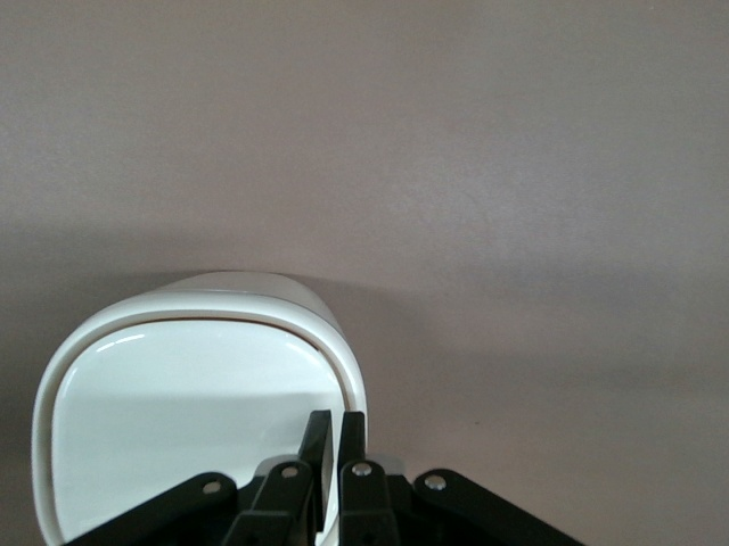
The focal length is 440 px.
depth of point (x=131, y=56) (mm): 274
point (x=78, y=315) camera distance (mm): 290
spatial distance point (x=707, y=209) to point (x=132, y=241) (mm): 428
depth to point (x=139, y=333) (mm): 169
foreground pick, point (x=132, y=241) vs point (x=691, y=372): point (x=132, y=241)
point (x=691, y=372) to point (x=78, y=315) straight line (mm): 470
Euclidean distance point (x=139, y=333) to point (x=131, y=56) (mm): 202
